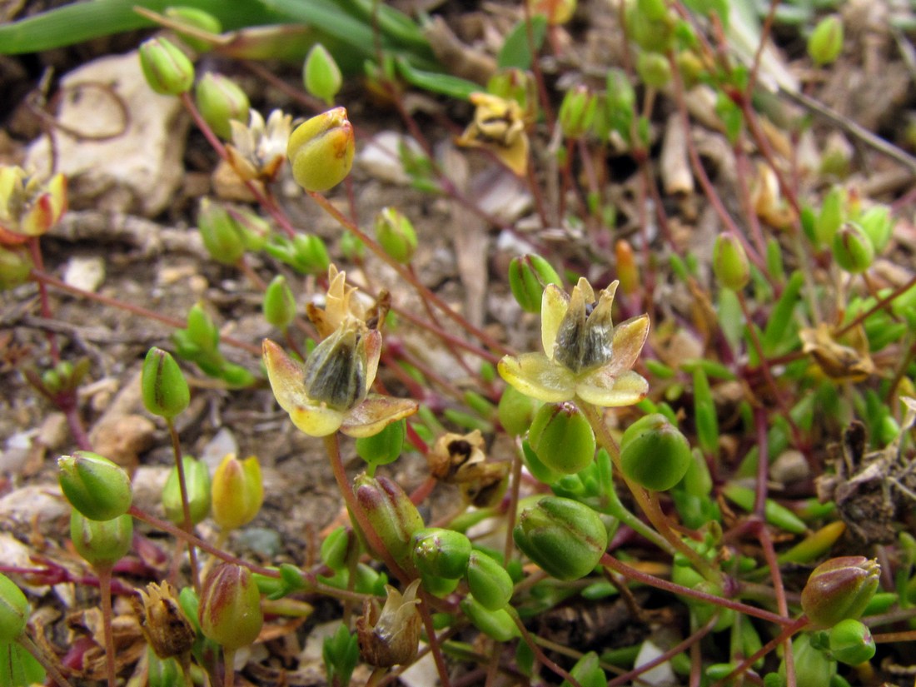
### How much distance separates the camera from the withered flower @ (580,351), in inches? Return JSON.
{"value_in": 1.4}

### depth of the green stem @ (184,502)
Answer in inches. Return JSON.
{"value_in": 1.6}

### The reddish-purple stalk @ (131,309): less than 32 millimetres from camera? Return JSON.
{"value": false}

